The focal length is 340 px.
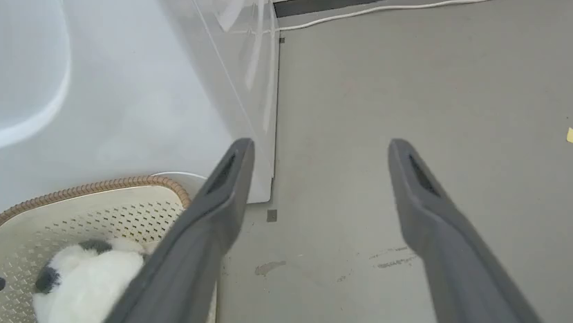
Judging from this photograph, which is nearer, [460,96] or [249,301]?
[249,301]

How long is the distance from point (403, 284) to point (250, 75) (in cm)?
35.8

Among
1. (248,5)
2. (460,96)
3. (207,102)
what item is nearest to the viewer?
(207,102)

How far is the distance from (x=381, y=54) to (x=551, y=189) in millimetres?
399

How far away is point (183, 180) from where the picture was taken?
0.467 m

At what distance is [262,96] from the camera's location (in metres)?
0.551

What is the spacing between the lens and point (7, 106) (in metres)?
0.382

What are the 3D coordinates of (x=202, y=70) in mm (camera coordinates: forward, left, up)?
(318, 79, 87)

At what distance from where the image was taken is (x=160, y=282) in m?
0.067

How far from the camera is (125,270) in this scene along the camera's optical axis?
1.353 feet

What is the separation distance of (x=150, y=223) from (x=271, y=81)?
1.042 ft

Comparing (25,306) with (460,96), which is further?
(460,96)

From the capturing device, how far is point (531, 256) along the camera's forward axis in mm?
438

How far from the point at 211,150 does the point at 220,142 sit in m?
0.021

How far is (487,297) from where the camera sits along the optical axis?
0.205 feet

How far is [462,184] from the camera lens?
511mm

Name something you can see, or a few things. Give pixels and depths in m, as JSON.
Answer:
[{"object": "basket", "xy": [79, 191], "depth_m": 0.456}]

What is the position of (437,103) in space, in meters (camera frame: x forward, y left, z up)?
(0.601, -0.279, 0.108)
